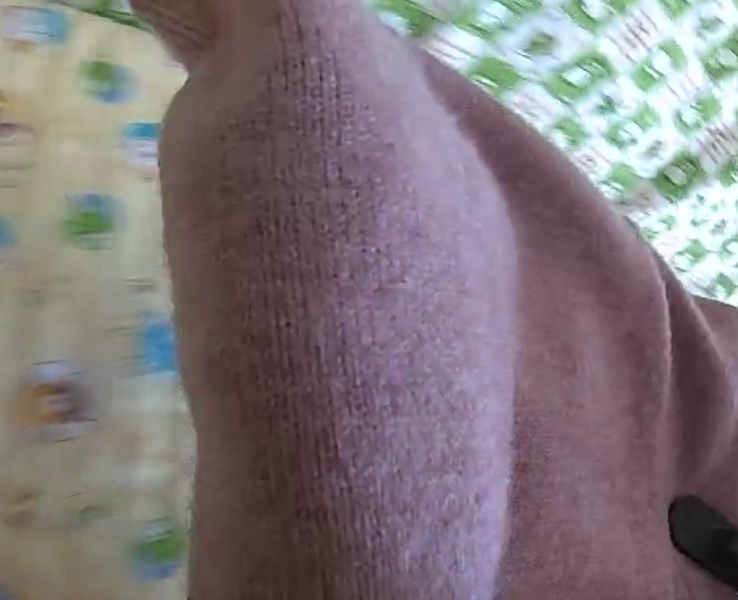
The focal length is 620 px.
- Which would the camera see as farther away: the pink knit at (353, 376) or the spot at (121, 126)? Reply in plain English.
- That would be the spot at (121, 126).
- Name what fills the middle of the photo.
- It is a dusty pink knitted fabric item.
- How far away from the viewer does the spot at (182, 184) sit? Reply in plain English.
- I'd estimate 8.2 cm.
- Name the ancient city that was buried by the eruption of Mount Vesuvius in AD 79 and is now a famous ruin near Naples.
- The city was Pompeii.
- How far off is the spot at (14, 530) from whoever took this picture? Reply in plain English.
- The spot at (14, 530) sits about 18.1 cm away.
- Please tell me the depth of the spot at (556, 373) as seen from the camera. Reply in plain English.
- 14.1 cm, roughly.
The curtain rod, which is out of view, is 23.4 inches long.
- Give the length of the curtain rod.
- 23.4 inches
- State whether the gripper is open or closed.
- That can't be told from this photo, because only one dark tip that may be part of the gripper is in view.
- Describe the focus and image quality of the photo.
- Soft and blurry, especially on the left.
